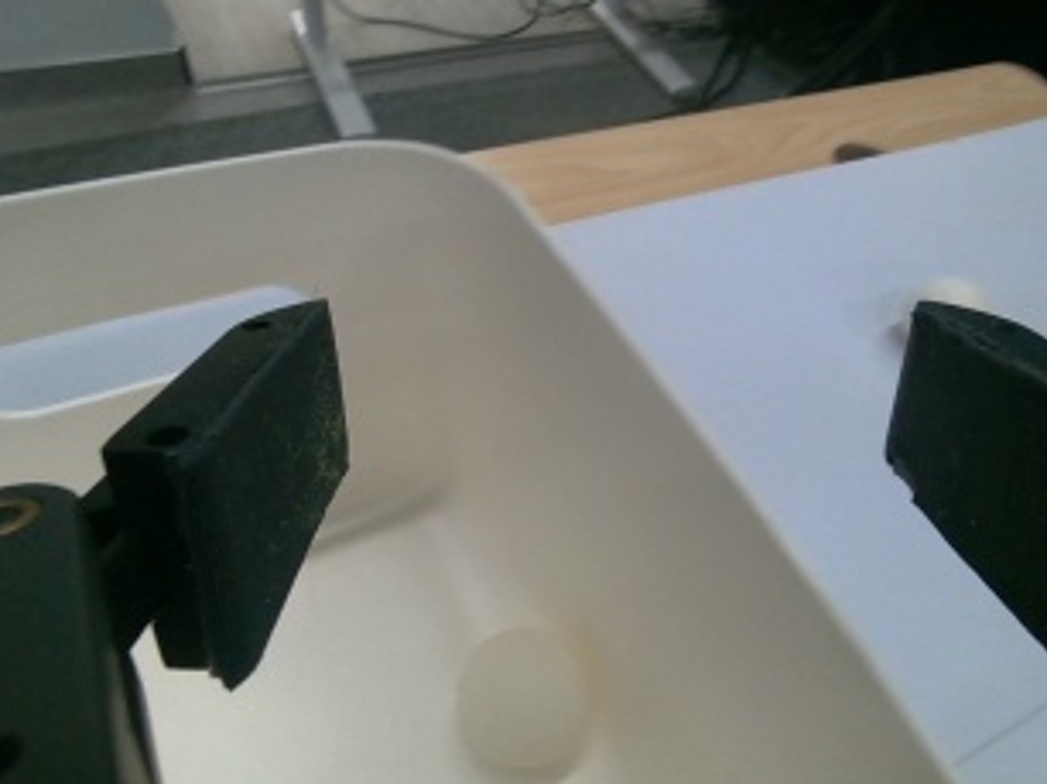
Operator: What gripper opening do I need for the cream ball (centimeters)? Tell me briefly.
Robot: I'd estimate 4.4 centimeters.
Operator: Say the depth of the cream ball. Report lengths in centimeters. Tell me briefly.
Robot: About 24.6 centimeters.
